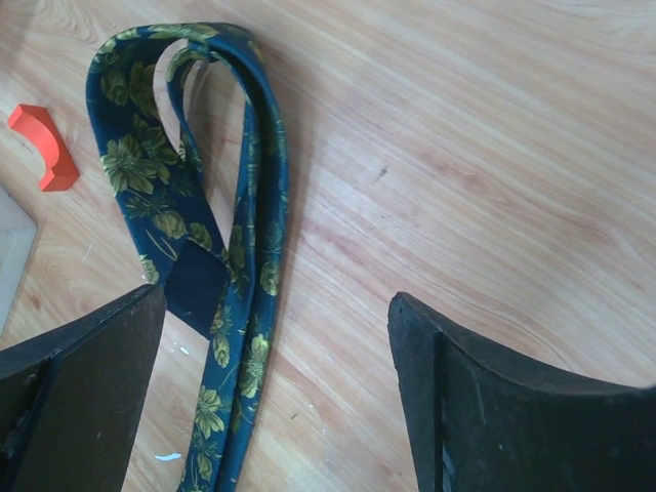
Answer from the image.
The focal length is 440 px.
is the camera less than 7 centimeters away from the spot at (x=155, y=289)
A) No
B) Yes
A)
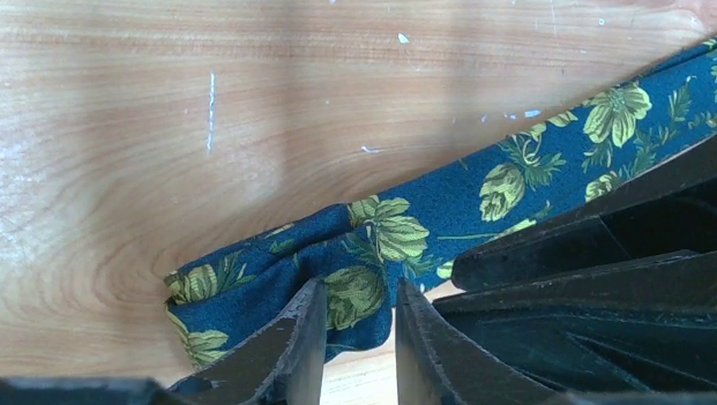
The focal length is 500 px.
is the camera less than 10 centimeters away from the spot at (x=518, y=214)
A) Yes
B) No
B)
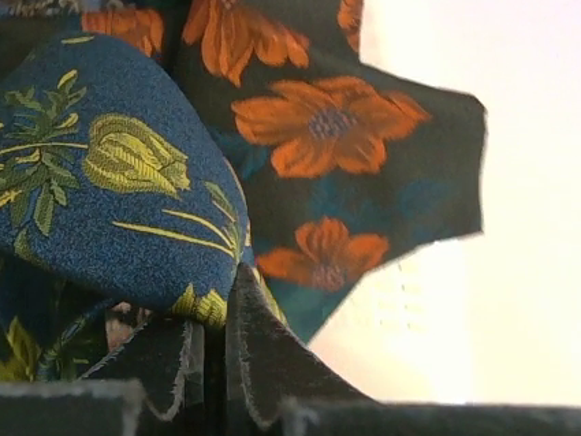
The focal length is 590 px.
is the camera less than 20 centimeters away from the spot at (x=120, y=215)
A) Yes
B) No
A)
